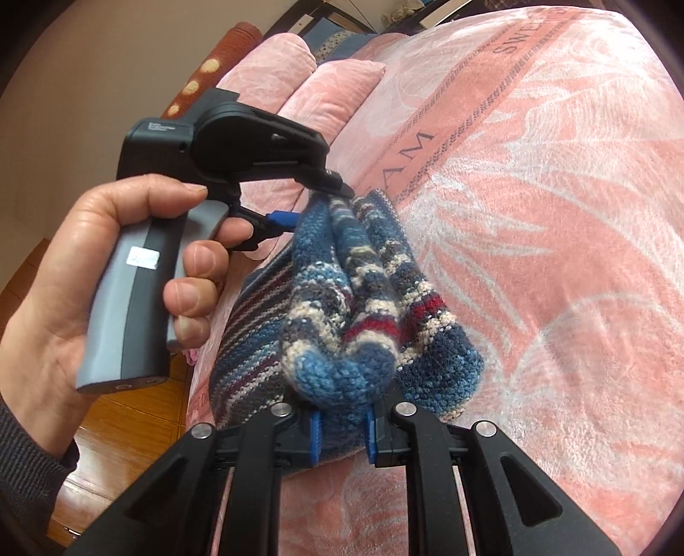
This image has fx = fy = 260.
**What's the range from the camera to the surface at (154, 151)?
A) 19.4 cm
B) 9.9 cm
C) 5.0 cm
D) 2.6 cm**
B

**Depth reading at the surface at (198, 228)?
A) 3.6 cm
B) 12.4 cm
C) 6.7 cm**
B

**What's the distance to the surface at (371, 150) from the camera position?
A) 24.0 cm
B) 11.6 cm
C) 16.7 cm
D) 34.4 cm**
D

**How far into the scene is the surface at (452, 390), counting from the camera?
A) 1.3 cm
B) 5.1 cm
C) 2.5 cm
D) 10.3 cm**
D

